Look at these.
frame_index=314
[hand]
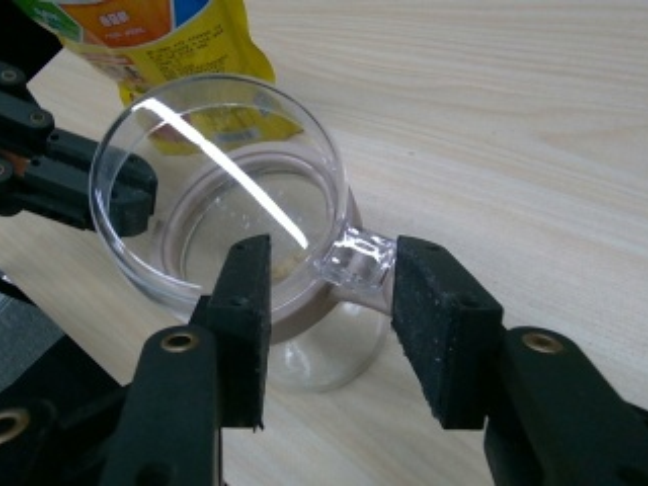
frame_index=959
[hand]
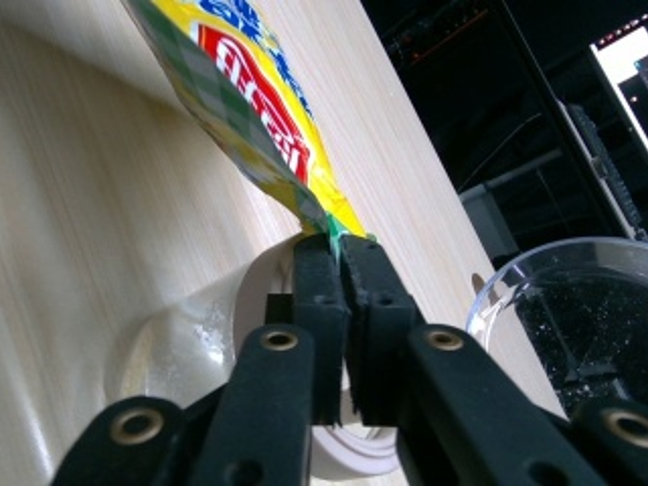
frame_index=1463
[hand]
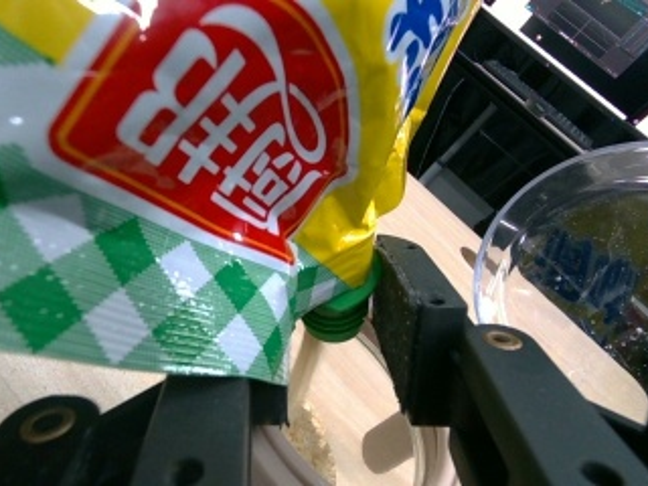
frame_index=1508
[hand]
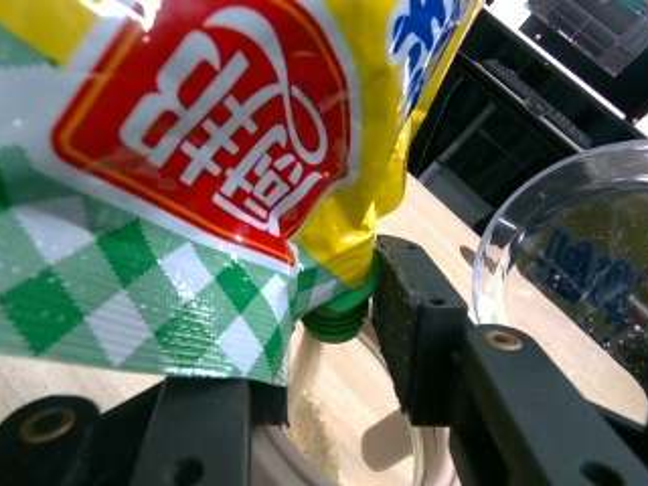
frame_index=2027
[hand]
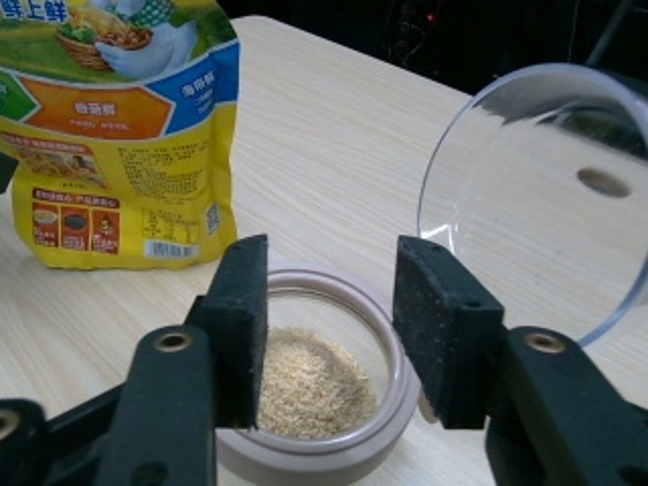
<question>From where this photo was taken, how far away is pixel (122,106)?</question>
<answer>Roughly 200 mm.</answer>
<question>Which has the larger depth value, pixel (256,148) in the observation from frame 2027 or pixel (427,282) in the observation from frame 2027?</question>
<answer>Pixel (256,148) in the observation from frame 2027.</answer>
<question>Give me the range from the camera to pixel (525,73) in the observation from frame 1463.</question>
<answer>Roughly 1606 mm.</answer>
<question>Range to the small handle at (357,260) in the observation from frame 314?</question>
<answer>Roughly 129 mm.</answer>
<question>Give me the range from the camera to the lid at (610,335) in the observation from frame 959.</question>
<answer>Roughly 163 mm.</answer>
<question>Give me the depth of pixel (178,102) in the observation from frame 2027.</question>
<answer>Roughly 207 mm.</answer>
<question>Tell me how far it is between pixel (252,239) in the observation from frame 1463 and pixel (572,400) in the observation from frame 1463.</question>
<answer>Roughly 51 mm.</answer>
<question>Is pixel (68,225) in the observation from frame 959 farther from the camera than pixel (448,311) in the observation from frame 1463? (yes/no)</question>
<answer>Yes.</answer>
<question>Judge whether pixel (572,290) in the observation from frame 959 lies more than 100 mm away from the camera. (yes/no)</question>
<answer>Yes.</answer>
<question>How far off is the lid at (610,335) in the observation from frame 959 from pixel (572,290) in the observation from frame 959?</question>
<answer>Roughly 19 mm.</answer>
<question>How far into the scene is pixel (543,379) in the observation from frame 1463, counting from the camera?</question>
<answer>Roughly 67 mm.</answer>
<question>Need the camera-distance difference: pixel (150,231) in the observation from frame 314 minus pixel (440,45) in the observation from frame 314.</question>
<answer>Roughly -167 mm.</answer>
